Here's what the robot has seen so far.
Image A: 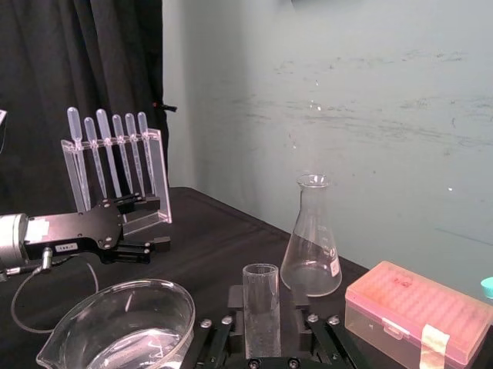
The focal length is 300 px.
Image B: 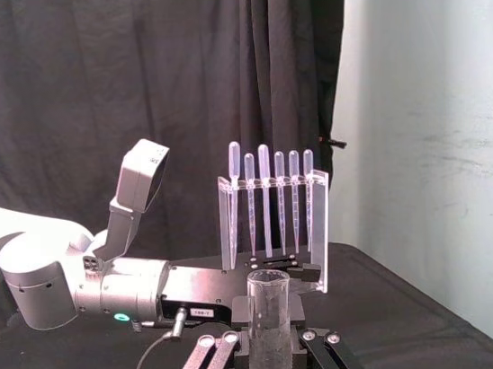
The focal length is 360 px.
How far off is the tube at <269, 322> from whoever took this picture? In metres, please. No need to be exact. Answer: 0.14
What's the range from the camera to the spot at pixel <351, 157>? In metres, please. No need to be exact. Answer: 1.31
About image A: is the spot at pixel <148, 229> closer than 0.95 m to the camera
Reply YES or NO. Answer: YES
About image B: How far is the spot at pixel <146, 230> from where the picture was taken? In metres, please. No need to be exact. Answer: 1.22
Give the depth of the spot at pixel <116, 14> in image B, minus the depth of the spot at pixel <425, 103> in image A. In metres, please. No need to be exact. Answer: 0.51
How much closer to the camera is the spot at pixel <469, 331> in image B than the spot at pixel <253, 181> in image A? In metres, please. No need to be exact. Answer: 0.63
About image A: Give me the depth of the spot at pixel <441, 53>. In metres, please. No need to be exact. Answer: 0.54
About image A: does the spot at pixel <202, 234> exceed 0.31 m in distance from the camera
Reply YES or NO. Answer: YES
